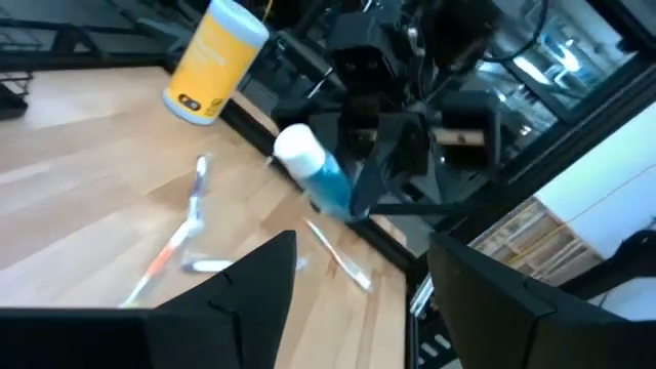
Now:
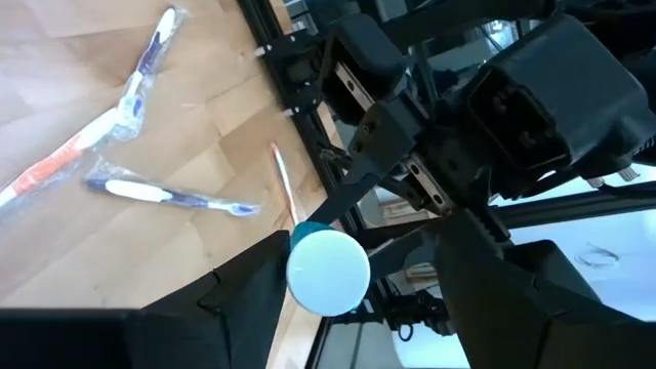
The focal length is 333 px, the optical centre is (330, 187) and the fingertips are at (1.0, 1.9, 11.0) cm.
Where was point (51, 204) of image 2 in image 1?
[166, 284]
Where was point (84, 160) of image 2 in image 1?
[177, 254]
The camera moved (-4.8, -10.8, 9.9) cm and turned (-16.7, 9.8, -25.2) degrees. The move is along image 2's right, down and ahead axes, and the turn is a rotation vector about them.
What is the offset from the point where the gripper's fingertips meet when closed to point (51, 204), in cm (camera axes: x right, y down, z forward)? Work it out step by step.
Same point in image 1: (166, 284)
Lens distortion: small
With the camera's turn undone = (166, 284) rotated by (16.7, -9.8, 25.2) degrees = (84, 93)
Parallax in y = 93 - 204 = -111 px
Pixels from centre = 93 - 187 = -94 px
Depth = (focal length * move down - pixels from centre * move ahead) / parallax = (333 * (-10.8) - (-94) * 9.9) / (-111) = (-3596.4 - (-930.6)) / (-111) = -2665.8 / (-111) = 24.0 cm
Right of the camera: about -20.4 cm
Down from the camera: about 1.2 cm
From the fingertips = (right, down, depth) - fingertips = (-20.4, 1.2, 24.0) - (1.0, 1.9, 11.0) = (-21.4, -0.7, 13.0) cm
Is that point where the fingertips would close? no
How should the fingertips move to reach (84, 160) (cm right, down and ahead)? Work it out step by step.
Same point in image 1: (177, 254)
Lens distortion: small
With the camera's turn undone = (177, 254) rotated by (16.7, -9.8, 25.2) degrees = (106, 67)
Parallax in y = 67 - 160 = -93 px
Pixels from centre = 67 - 187 = -120 px
Depth = (focal length * move down - pixels from centre * move ahead) / parallax = (333 * (-10.8) - (-120) * 9.9) / (-93) = (-3596.4 - (-1188)) / (-93) = -2408.4 / (-93) = 25.9 cm
Right of the camera: about -19.4 cm
Down from the camera: about -2.2 cm
From the fingertips = (right, down, depth) - fingertips = (-19.4, -2.2, 25.9) - (1.0, 1.9, 11.0) = (-20.4, -4.1, 14.9) cm
Is that point where the fingertips would close? no
